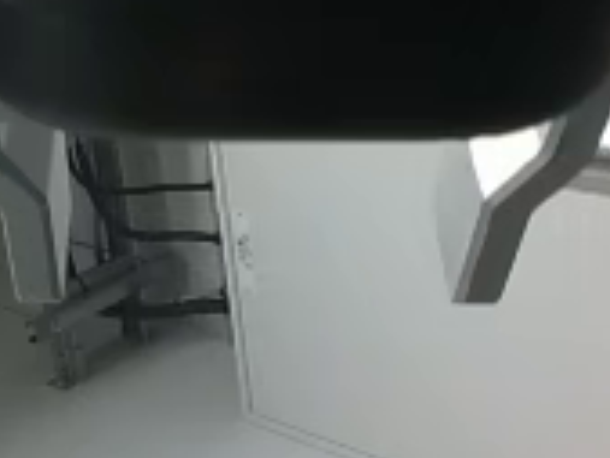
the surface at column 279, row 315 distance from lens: 1.87 m
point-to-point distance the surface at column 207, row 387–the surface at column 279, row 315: 0.34 m
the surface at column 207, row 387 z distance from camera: 2.12 m
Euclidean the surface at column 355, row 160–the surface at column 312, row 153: 0.08 m
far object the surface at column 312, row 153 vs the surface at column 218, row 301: The surface at column 218, row 301
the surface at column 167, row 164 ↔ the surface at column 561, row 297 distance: 0.92 m
